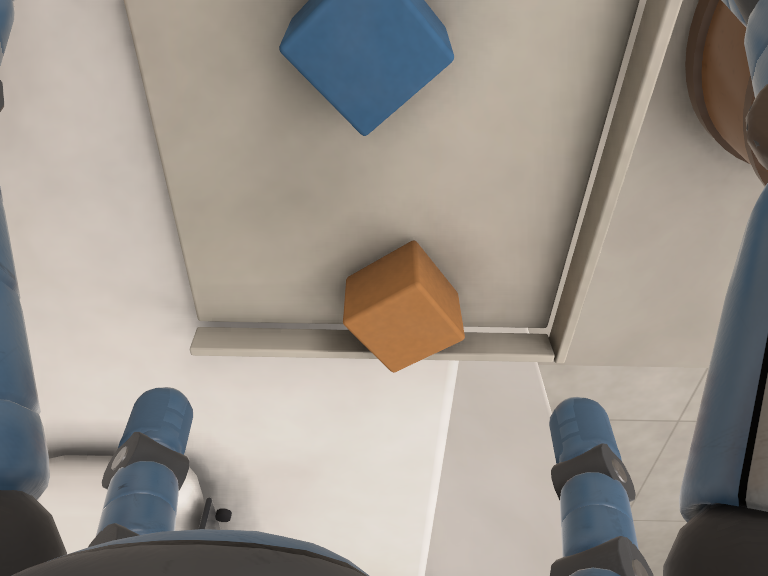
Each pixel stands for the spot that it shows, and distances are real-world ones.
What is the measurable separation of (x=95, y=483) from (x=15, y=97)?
34.6cm

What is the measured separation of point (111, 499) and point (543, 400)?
99.5 centimetres

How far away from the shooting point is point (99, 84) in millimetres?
340

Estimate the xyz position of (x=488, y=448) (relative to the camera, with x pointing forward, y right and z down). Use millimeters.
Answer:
(995, 179, 275)

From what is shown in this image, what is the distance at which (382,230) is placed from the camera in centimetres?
39.2

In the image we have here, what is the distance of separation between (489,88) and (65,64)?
0.243m

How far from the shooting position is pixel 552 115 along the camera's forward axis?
0.341 metres

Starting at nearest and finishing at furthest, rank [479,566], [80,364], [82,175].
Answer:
[82,175] → [80,364] → [479,566]

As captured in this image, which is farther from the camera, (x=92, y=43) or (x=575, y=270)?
(x=575, y=270)

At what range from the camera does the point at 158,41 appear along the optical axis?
1.031ft

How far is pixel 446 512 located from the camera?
35.46 inches

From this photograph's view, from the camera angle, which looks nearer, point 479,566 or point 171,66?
point 171,66

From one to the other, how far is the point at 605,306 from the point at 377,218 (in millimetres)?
1283

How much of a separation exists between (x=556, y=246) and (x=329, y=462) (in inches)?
12.62

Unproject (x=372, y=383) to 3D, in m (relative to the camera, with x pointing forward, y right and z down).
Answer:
(0.505, -0.010, 0.083)

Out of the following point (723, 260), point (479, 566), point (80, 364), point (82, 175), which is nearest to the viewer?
point (82, 175)

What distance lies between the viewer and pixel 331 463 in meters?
0.580

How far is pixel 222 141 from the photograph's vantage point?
35.1 cm

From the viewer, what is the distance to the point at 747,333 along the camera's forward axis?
6.2cm

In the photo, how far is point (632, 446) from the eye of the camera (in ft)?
6.288

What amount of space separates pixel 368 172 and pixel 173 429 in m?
0.212

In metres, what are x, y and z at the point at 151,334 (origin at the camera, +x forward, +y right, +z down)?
(0.467, -0.187, 0.037)

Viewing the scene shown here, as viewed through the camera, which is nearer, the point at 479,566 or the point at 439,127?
the point at 439,127
